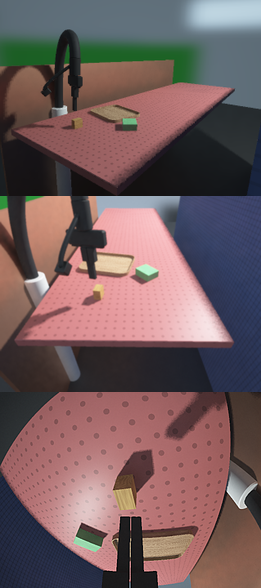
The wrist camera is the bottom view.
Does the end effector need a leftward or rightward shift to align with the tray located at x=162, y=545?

Right

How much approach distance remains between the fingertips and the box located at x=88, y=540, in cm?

About 4.7 centimeters

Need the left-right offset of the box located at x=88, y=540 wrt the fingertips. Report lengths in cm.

Left 12.4 centimeters

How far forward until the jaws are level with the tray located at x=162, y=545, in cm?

About 5.5 centimeters

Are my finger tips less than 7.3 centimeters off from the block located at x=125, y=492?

Yes

